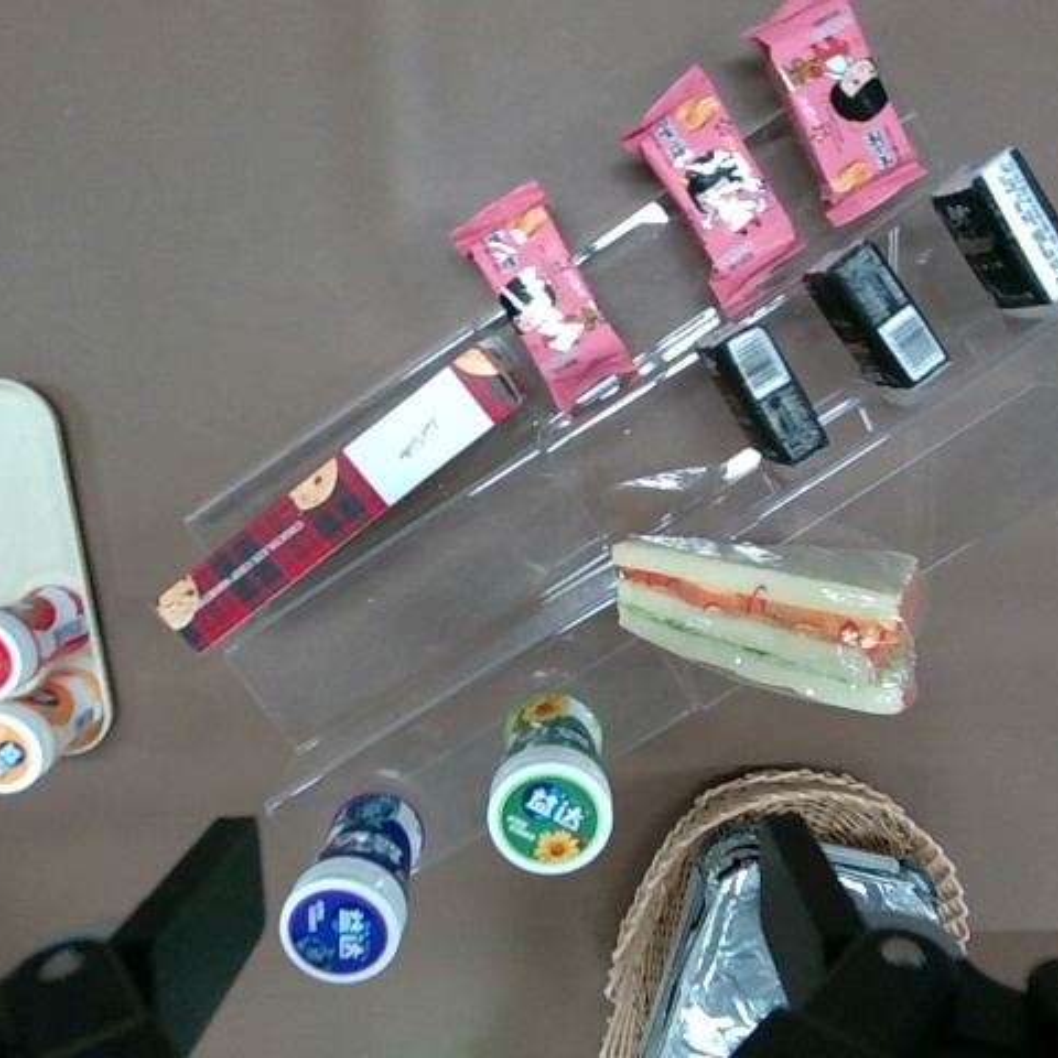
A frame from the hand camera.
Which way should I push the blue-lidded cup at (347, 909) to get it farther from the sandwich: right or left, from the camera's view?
left
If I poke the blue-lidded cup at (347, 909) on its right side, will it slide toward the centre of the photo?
no
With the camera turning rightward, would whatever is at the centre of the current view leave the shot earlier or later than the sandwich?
earlier
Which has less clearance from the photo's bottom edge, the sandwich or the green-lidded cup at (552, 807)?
the green-lidded cup
